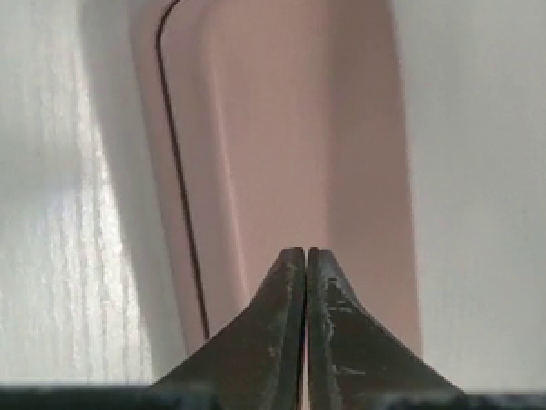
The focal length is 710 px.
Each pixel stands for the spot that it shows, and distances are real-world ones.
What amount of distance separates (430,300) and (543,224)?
2.82 inches

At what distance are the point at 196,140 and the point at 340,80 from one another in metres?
0.04

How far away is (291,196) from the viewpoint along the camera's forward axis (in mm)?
182

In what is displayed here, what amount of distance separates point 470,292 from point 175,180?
0.479 feet

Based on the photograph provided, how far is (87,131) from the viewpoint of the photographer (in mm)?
180

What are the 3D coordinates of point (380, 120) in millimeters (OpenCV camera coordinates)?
(30, -24, 198)

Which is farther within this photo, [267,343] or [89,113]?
[89,113]

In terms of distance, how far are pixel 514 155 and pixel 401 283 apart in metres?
0.10

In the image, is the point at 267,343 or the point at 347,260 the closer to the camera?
the point at 267,343

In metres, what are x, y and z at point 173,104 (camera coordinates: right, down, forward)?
(-0.024, -0.025, 0.175)

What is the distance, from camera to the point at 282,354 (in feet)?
0.30

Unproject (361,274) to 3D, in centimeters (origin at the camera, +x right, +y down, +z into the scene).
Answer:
(2.6, 2.0, 20.3)

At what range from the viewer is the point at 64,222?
18.2 centimetres

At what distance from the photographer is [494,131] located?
269 millimetres

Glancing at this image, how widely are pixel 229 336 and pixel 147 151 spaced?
10.4 centimetres

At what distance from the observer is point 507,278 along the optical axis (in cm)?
29.4

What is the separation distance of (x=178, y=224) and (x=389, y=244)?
0.06 m

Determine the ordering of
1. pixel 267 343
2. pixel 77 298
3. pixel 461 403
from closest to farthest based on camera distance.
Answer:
1. pixel 461 403
2. pixel 267 343
3. pixel 77 298

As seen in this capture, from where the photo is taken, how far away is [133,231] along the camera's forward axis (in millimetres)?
194

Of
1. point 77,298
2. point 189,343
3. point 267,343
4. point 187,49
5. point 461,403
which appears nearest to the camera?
point 461,403

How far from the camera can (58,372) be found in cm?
19.0

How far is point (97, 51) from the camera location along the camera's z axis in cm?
17.7

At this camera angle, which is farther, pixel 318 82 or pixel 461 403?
pixel 318 82
